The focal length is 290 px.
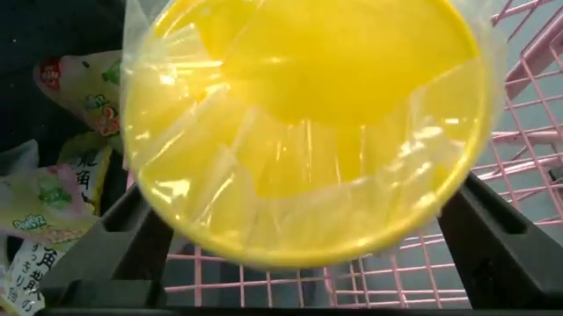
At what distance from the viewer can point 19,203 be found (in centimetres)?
27.3

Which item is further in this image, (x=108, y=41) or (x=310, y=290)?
(x=310, y=290)

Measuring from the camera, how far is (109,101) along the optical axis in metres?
0.297

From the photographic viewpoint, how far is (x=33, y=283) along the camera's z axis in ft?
1.401

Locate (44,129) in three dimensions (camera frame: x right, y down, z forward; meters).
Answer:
(-0.415, -0.054, 0.512)

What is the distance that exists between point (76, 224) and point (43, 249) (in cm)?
26.3

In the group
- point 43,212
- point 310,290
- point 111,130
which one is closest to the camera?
point 43,212

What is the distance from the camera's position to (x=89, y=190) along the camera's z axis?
455mm

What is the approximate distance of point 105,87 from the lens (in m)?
0.285

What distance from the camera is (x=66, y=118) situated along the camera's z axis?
47.7cm

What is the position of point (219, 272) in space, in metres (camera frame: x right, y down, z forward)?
(-0.085, 0.161, 0.411)

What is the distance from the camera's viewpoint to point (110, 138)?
343mm

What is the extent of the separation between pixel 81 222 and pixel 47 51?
0.627 ft

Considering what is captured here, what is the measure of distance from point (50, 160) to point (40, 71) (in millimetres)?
314

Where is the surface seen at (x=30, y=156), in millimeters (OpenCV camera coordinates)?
(-468, -6, 545)

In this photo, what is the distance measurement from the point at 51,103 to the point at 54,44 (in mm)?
185

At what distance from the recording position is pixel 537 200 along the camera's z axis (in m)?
0.679

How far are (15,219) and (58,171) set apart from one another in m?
0.100

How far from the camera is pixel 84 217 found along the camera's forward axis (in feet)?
0.821

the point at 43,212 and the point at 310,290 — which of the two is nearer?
the point at 43,212

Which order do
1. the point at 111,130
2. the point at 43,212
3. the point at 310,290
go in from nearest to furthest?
the point at 43,212 → the point at 111,130 → the point at 310,290

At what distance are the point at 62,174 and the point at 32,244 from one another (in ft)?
1.043
